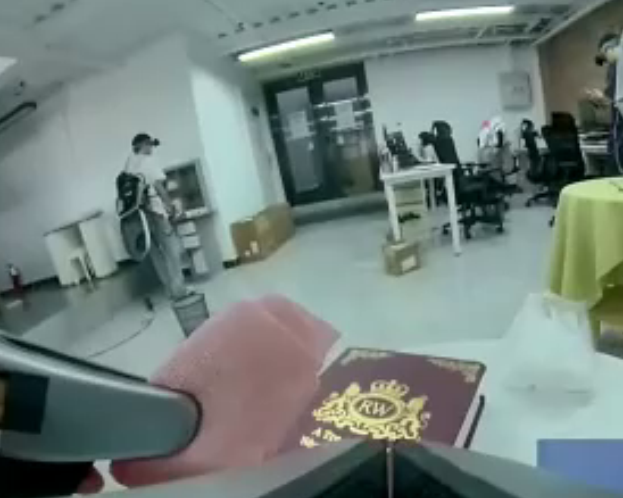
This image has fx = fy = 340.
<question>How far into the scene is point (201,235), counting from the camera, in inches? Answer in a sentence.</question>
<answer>Looking through the camera, point (201,235) is about 161.8 in away.</answer>
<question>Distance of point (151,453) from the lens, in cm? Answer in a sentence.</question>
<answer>Along the camera's viewing axis, point (151,453) is 12.0 cm out.</answer>
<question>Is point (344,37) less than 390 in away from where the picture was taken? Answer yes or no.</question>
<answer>yes</answer>
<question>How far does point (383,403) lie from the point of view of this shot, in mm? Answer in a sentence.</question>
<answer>Point (383,403) has a depth from the camera of 261 mm.</answer>
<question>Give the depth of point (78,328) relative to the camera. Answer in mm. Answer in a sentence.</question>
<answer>Point (78,328) sits 3129 mm from the camera.</answer>
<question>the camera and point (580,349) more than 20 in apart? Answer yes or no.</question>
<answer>no</answer>
